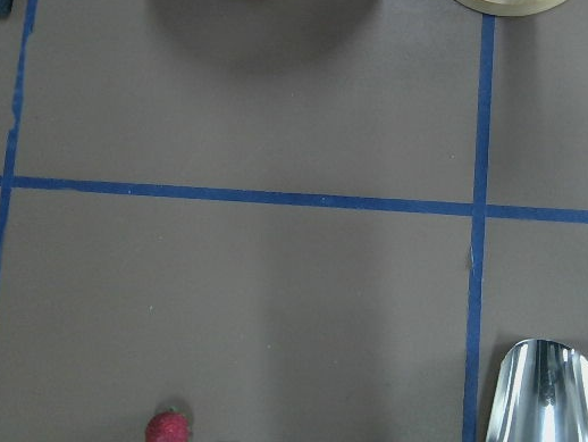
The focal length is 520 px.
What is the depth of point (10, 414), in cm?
43.1
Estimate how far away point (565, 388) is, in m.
0.376
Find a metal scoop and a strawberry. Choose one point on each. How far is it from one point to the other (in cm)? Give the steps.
Metal scoop: pixel (551, 397), depth ≈ 37.5 cm
Strawberry: pixel (167, 425), depth ≈ 39.4 cm
Difference in the image plane ≈ 28.3 cm
Depth difference = 39.4 - 37.5 = 1.9 cm
Total distance = √(difference in the image plane² + depth difference²) = √(28.3² + 1.9²) = 28.4 cm
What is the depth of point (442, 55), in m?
0.425
